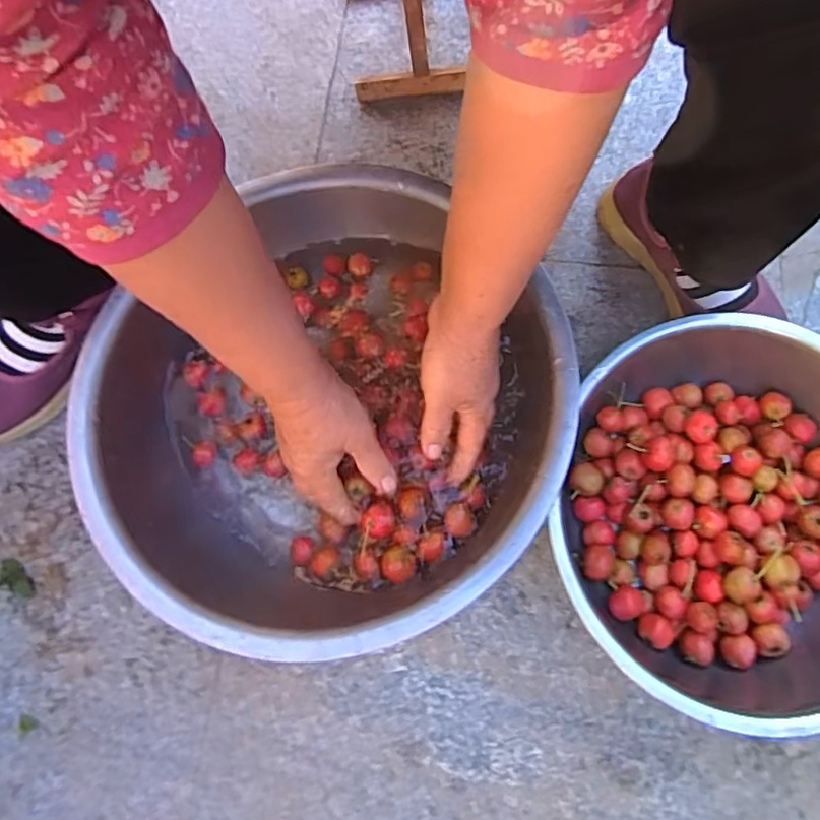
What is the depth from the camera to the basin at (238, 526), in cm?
51.2
